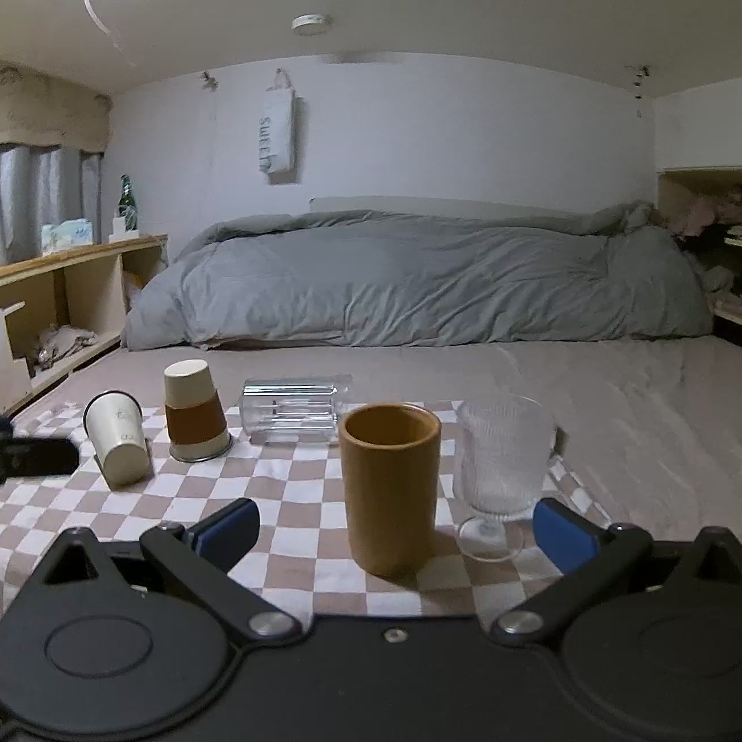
Operator: When pixel columns are numbered from the right, which object has the smaller column index, the white cup near <112, 418> or the tan cylinder cup near <379, 534>?
Robot: the tan cylinder cup
Operator: If the image were rotated 180 degrees, which side would the white cup near <112, 418> be on, left or right?
Robot: right
Operator: Trimming the image upward from its lower edge, which of the white cup near <112, 418> or the tan cylinder cup near <379, 534> is the first to be trimmed off?
Robot: the tan cylinder cup
